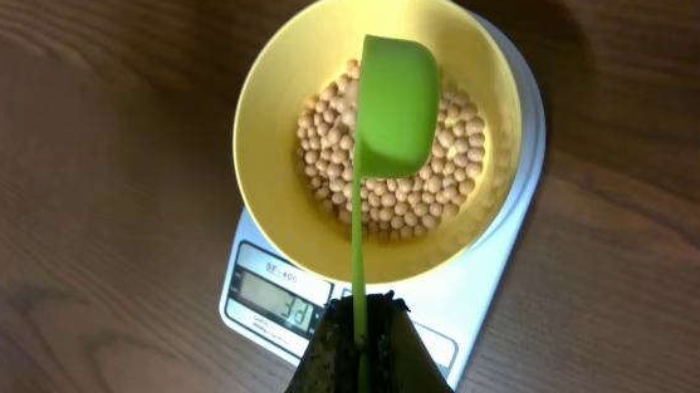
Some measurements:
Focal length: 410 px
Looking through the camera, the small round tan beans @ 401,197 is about 193mm away.
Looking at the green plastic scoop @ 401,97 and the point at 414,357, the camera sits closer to the point at 414,357.
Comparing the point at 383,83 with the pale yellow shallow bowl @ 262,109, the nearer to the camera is the point at 383,83.
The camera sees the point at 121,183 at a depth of 324mm.
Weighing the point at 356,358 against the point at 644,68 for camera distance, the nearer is the point at 356,358.
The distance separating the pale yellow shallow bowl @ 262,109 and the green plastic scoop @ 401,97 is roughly 88mm.
